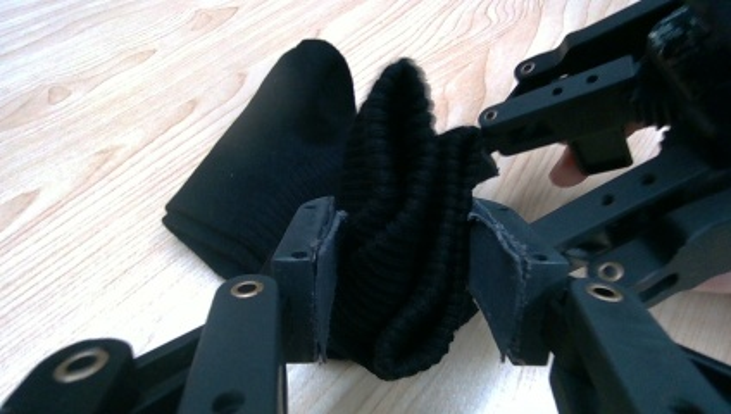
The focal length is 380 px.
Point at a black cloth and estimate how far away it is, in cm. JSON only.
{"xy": [269, 168], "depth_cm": 14.8}
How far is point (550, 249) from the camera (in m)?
0.07
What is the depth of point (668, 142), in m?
0.11
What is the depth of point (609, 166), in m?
0.14
